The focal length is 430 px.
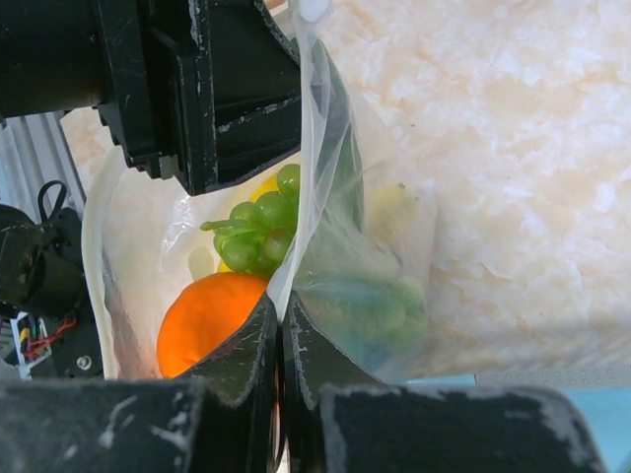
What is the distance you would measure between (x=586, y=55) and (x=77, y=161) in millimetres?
554

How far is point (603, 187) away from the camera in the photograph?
1.151ft

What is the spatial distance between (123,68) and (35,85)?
0.03 metres

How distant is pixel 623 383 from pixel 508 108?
0.25m

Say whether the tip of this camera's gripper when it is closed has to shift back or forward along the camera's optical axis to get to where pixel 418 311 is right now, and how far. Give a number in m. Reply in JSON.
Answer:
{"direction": "forward", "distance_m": 0.190}

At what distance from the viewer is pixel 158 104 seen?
0.485 feet

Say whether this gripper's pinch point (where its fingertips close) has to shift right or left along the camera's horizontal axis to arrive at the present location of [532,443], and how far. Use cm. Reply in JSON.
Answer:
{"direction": "right", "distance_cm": 2.8}

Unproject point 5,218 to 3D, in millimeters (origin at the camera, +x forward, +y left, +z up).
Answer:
(332, 253, 15)

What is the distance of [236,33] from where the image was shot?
0.464ft

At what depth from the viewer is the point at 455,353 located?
13.24 inches

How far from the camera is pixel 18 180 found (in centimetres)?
52.4

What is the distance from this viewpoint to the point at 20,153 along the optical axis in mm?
541

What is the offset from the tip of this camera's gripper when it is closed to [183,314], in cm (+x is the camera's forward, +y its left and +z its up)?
(4.1, 4.8, -1.4)

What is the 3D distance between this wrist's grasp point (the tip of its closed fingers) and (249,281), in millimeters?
60

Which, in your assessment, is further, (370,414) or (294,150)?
(294,150)

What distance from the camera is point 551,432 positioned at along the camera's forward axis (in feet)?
0.10

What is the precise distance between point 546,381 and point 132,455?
0.871 ft

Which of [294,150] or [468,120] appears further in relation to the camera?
[468,120]

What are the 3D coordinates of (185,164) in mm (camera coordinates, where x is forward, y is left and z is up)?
(147, 45, 25)

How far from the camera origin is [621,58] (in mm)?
383

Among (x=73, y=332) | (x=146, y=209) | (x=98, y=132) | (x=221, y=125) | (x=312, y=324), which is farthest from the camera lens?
(x=98, y=132)

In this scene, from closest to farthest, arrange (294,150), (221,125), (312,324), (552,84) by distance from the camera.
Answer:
1. (312,324)
2. (221,125)
3. (294,150)
4. (552,84)

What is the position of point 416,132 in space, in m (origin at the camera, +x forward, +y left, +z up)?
(0.408, -0.095, 0.098)

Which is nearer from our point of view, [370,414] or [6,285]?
[370,414]

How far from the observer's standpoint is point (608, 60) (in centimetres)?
38.6

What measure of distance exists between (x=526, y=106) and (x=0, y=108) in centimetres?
39.7

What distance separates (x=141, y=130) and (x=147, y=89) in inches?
0.54
